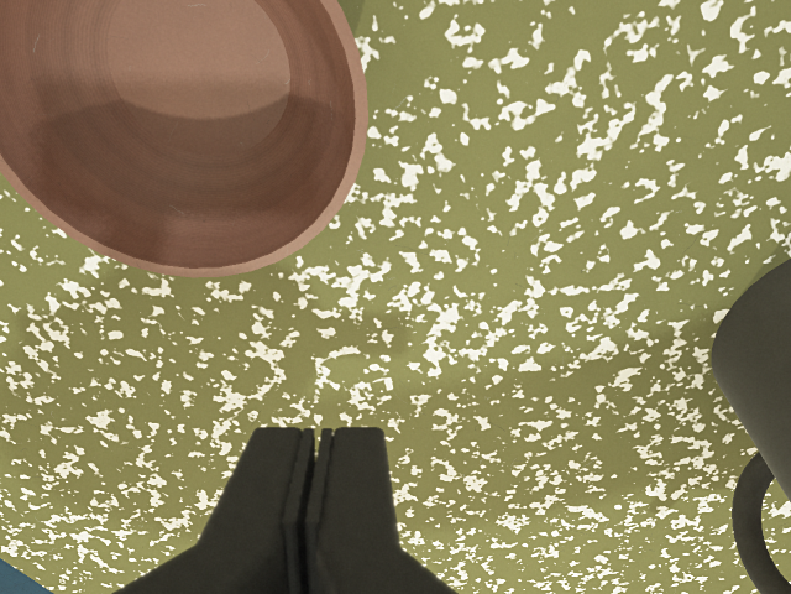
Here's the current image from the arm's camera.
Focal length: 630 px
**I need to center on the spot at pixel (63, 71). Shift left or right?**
left

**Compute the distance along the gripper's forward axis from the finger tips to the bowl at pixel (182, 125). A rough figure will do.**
4 inches

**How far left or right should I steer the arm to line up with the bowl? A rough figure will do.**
left by 2 inches

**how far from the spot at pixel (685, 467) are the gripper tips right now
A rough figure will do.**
9 inches

